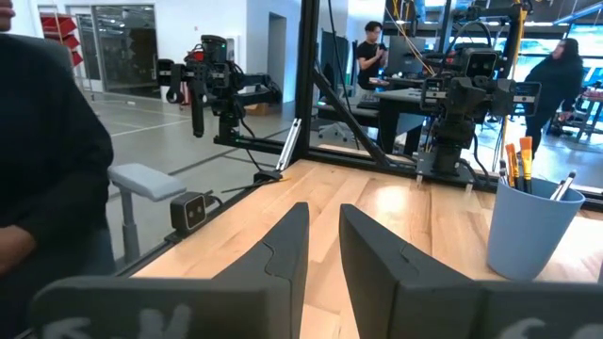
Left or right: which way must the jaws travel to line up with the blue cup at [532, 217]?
The answer is right.
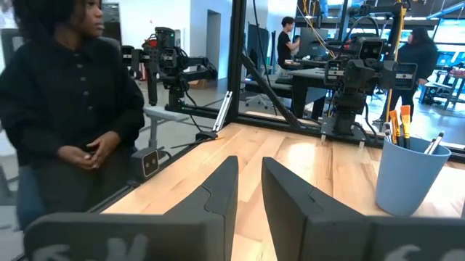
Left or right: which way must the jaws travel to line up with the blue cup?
The answer is right.
